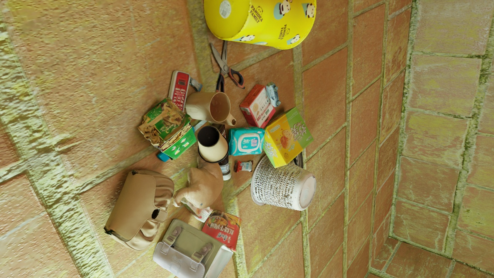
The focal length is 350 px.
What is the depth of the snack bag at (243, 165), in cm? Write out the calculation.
Endpoints: (234, 166), (252, 166)
Physical size: about 6.6 cm
Apparent size = 252 - 234 = 18 px
Distance = focal length * physical size / apparent size = 350 * 6.6 / 18 = 128.3 cm
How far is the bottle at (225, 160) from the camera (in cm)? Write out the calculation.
Endpoints: (217, 124), (228, 180)
Physical size: about 18.4 cm
Apparent size = sqrt((228 - 217)^2 + (180 - 124)^2) = 57 px
Distance = focal length * physical size / apparent size = 350 * 18.4 / 57 = 113.0 cm
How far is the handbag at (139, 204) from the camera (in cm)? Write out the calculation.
Endpoints: (157, 172), (124, 245)
Physical size: about 20.9 cm
Apparent size = sqrt((157 - 124)^2 + (245 - 172)^2) = 80 px
Distance = focal length * physical size / apparent size = 350 * 20.9 / 80 = 91.4 cm
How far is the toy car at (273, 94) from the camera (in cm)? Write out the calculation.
Endpoints: (270, 82), (275, 107)
Physical size: about 8.9 cm
Apparent size = sqrt((275 - 270)^2 + (107 - 82)^2) = 25 px
Distance = focal length * physical size / apparent size = 350 * 8.9 / 25 = 124.6 cm
